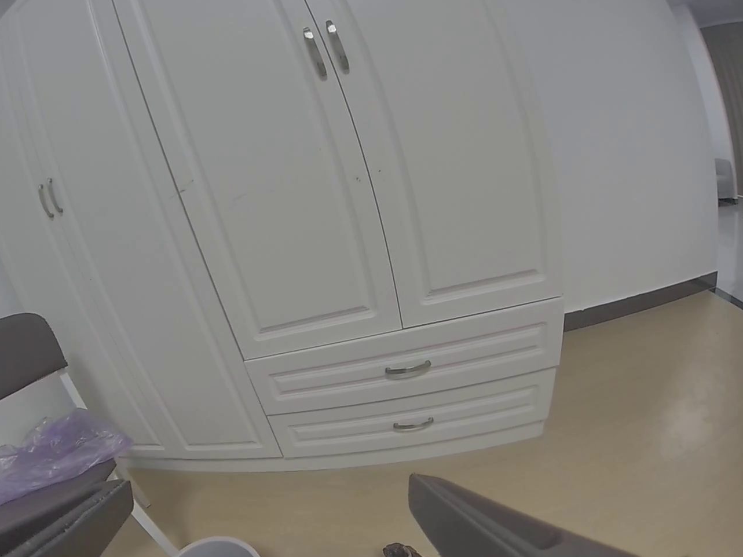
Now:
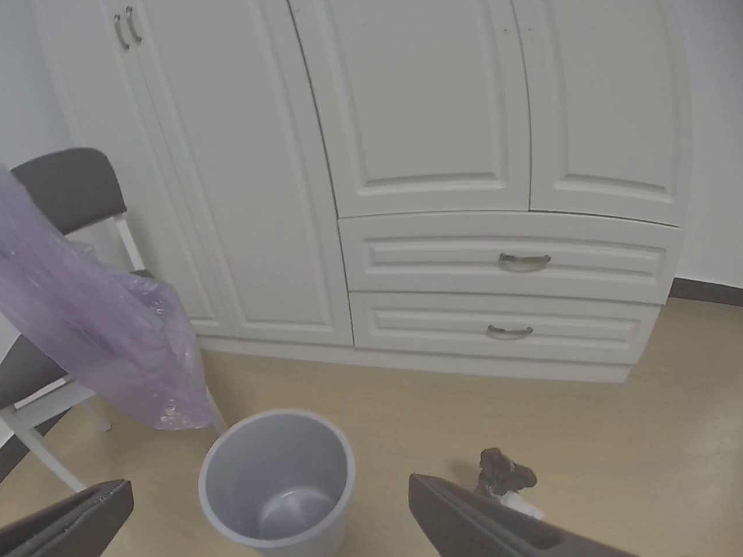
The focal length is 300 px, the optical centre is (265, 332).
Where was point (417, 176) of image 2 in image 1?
[301, 320]
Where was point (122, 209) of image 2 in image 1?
[64, 365]
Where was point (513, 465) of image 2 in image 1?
[411, 556]
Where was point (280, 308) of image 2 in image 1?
[213, 432]
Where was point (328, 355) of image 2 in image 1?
[264, 465]
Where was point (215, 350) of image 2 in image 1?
[166, 469]
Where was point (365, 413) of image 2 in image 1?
[300, 516]
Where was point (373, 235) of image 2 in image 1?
[275, 371]
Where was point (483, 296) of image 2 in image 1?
[381, 402]
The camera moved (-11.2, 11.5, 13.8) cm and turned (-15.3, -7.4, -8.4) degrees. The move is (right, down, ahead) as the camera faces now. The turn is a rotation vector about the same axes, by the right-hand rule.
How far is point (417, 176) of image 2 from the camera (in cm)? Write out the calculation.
Same point in image 1: (301, 320)
Lens distortion: too large to triangulate
Estimated depth: about 51.0 cm
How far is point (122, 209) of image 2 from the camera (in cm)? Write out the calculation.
Same point in image 1: (64, 365)
Lens distortion: too large to triangulate
Estimated depth: about 69.3 cm
